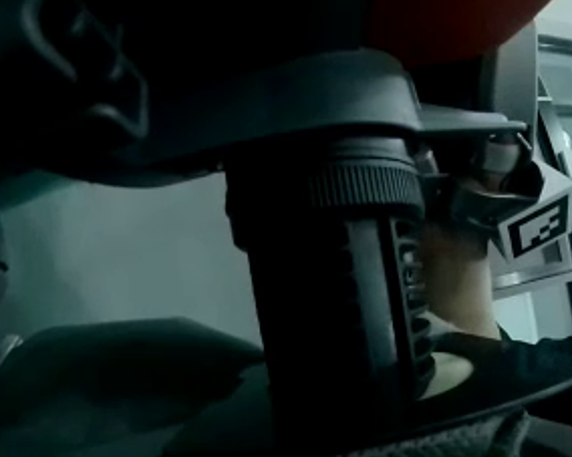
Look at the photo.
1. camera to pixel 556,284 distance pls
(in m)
That's 1.83 m.
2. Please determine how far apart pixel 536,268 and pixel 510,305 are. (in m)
I'd say 0.37 m.
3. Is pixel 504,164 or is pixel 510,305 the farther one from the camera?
It's pixel 510,305.
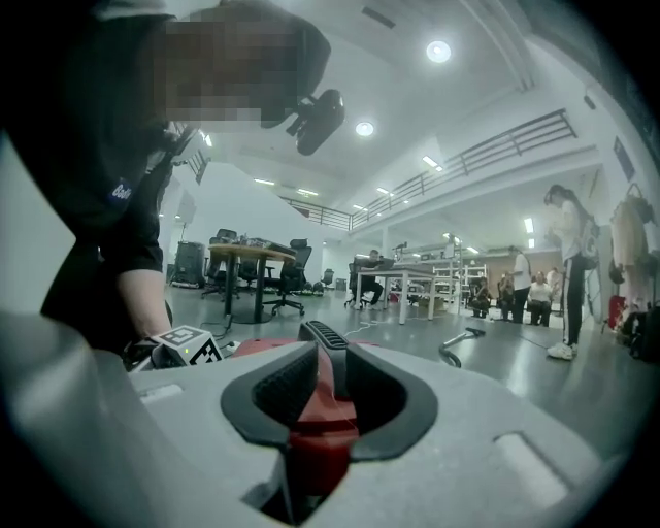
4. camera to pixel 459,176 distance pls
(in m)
That's 2.65 m.
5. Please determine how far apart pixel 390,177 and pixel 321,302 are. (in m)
I'd say 6.12 m.
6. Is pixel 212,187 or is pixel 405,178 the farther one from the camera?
It's pixel 405,178.
